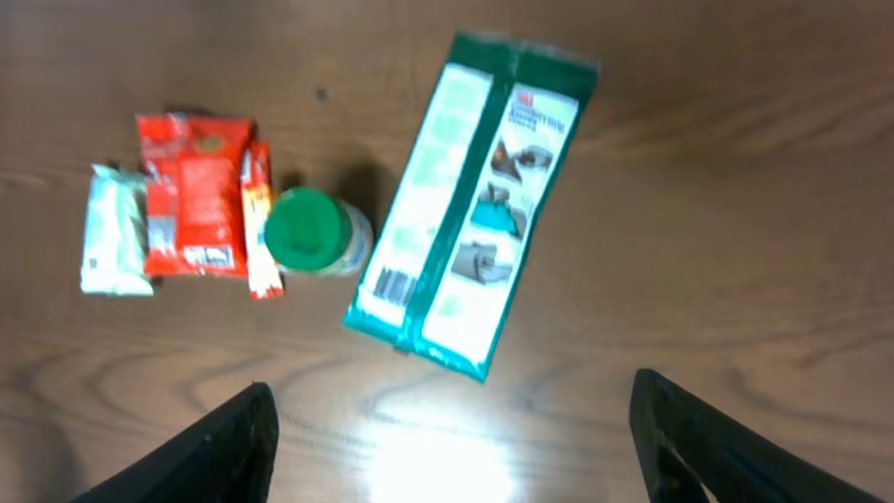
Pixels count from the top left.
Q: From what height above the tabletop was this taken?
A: Approximately 16.0 inches.
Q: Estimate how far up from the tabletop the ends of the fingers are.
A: Approximately 12.2 inches.
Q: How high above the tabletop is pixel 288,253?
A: Approximately 3.3 inches.
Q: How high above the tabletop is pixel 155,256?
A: Approximately 1.3 inches.
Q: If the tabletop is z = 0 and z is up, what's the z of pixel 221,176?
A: Approximately 1.1 inches.
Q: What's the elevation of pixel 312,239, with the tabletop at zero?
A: Approximately 3.3 inches.
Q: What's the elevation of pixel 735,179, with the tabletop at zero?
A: Approximately 0.0 inches.
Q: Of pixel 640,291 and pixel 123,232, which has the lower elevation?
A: Pixel 640,291.
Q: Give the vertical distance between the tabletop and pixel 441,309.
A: Approximately 0.6 inches.
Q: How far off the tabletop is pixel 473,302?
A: Approximately 0.7 inches.
